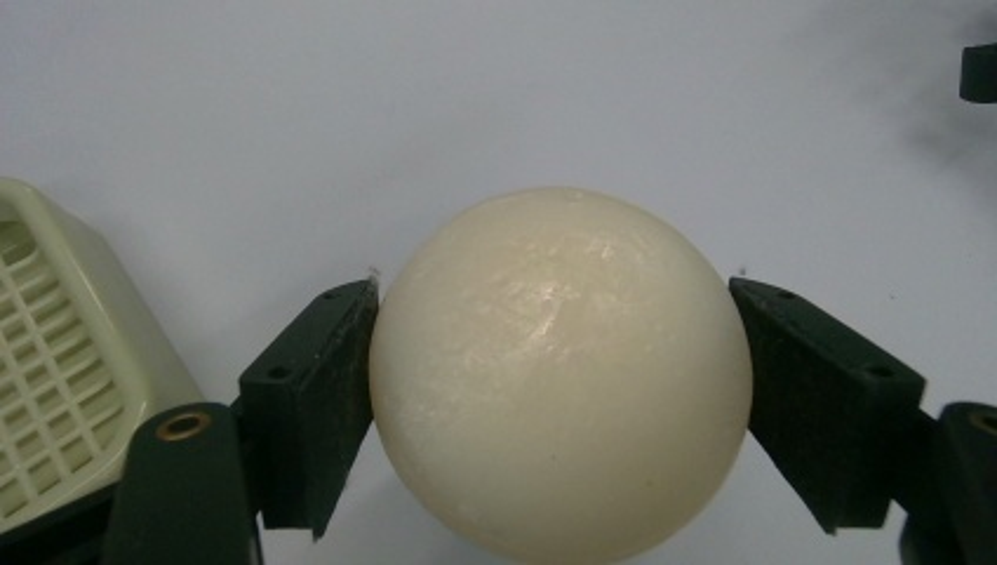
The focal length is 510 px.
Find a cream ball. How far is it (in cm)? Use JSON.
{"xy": [563, 359], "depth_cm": 7.3}
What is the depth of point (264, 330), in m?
0.181
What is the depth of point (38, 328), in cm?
16.1
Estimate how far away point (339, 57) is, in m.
0.248
